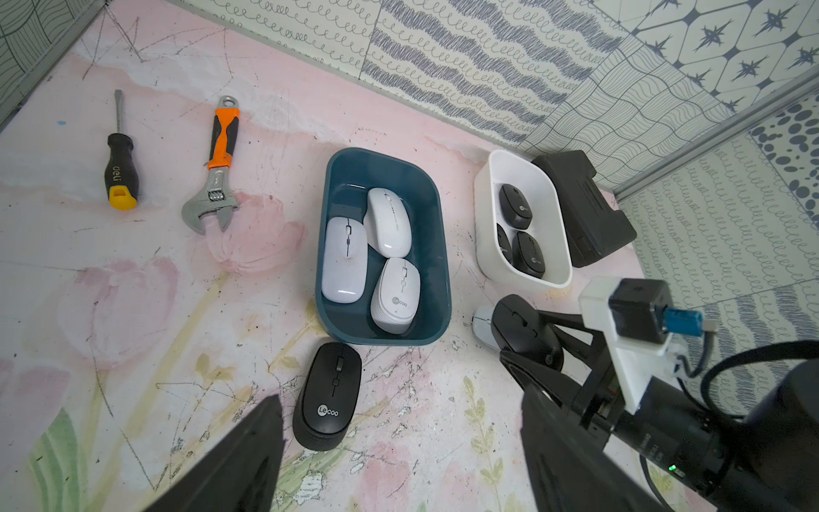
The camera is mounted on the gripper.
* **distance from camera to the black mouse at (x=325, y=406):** 286 millimetres
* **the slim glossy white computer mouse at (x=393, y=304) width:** 59 millimetres
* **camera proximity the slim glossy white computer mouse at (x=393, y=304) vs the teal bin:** the slim glossy white computer mouse
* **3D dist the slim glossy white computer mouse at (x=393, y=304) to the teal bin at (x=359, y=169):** 190 millimetres
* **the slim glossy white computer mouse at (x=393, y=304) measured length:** 96 millimetres
